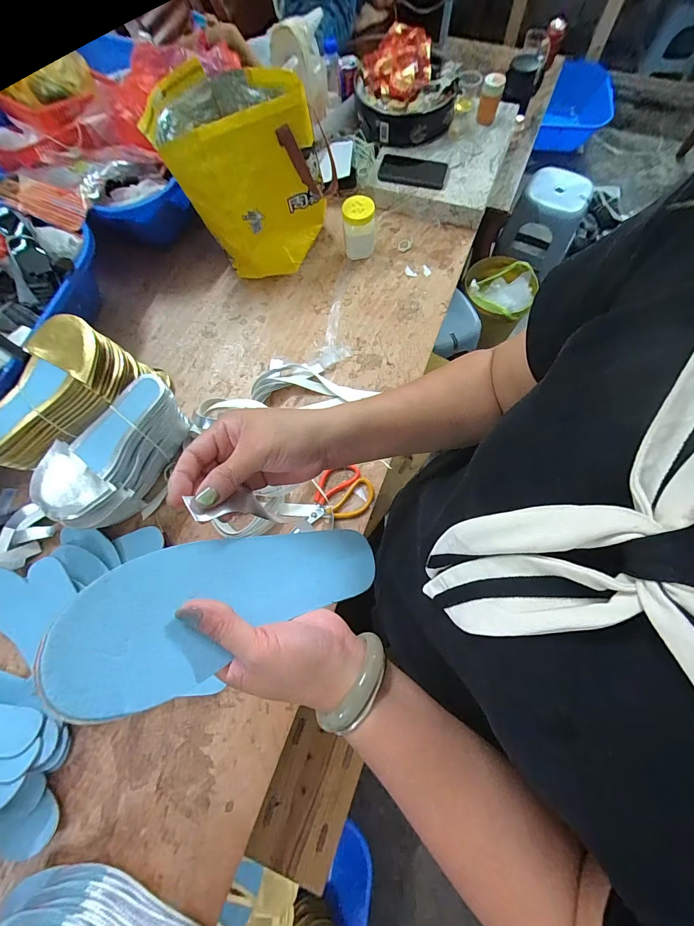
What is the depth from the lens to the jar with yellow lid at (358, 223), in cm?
83.1
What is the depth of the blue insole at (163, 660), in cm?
26.8
